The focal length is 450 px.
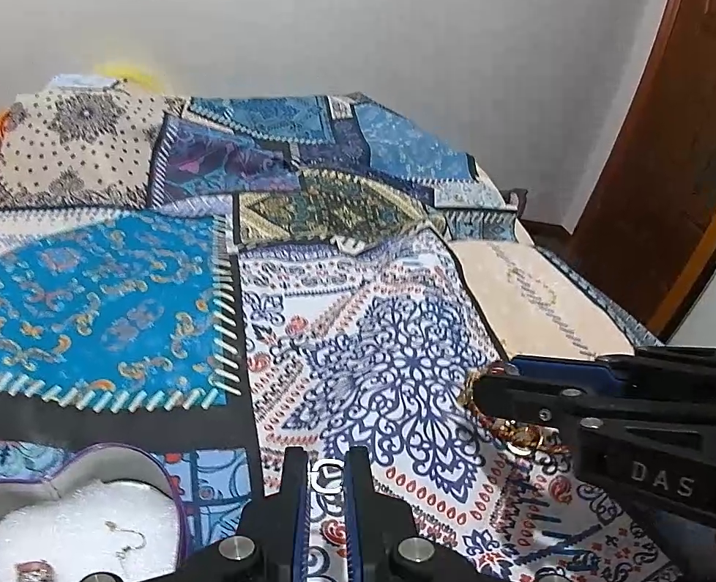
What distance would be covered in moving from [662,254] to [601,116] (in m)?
0.760

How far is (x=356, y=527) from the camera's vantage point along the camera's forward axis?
84 mm

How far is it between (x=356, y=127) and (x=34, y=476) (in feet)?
2.432

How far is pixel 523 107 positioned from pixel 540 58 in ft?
0.787

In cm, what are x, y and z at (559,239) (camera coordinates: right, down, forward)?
(109.2, -30.3, 226.6)

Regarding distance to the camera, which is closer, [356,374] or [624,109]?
[356,374]

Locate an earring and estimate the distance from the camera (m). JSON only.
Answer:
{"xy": [135, 542], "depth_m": 0.134}

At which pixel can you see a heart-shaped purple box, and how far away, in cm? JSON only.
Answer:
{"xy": [72, 528], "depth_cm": 13.2}

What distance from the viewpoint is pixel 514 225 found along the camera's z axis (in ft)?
2.133

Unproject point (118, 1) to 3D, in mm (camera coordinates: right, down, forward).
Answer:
(-685, -900, 1004)

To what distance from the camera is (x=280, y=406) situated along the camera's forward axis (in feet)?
0.769

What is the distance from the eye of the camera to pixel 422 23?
138.0cm

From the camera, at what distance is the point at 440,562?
7.1 centimetres

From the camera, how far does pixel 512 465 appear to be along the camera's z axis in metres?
0.191

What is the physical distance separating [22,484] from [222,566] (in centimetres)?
13.1

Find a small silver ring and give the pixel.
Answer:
[328,474]

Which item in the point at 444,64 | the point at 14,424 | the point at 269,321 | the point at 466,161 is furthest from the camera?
the point at 444,64

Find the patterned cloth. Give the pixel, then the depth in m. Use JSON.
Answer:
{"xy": [387, 345], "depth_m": 0.237}

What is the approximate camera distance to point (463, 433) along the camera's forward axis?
0.199 m

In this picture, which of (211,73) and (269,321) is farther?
(211,73)

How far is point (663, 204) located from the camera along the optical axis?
158.2 centimetres
